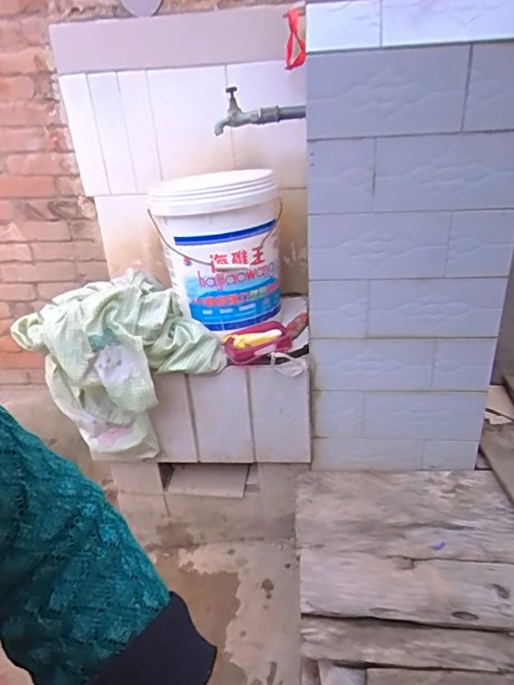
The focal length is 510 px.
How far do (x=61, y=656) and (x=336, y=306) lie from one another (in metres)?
0.896

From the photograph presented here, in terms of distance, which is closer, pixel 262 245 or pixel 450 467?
pixel 262 245

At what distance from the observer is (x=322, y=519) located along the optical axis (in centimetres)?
118.4

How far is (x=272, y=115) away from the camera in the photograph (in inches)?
43.41

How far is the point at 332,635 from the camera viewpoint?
908 millimetres

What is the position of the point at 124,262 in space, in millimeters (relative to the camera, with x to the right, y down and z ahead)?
(-396, -239, 1509)

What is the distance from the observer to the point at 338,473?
1295mm

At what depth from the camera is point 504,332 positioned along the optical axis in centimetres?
156.2

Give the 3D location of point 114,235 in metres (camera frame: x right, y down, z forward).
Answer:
(-0.415, -0.313, 1.476)

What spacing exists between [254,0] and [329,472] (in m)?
1.136

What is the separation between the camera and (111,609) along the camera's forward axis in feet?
0.958

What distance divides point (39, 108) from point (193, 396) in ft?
2.875

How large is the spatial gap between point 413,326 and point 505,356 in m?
0.666

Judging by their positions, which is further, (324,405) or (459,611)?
(324,405)

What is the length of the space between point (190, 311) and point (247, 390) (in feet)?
0.781

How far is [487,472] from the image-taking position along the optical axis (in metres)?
1.250

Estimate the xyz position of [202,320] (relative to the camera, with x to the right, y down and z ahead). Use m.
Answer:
(-0.131, -0.052, 1.209)

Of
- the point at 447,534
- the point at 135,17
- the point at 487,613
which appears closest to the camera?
the point at 487,613

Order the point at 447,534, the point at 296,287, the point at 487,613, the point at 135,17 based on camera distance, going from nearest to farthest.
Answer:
the point at 487,613 → the point at 447,534 → the point at 135,17 → the point at 296,287

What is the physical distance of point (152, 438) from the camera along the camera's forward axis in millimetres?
1231

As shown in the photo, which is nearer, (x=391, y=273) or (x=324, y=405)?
(x=391, y=273)

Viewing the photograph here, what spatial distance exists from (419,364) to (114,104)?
100.2 centimetres

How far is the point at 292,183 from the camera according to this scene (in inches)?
54.50
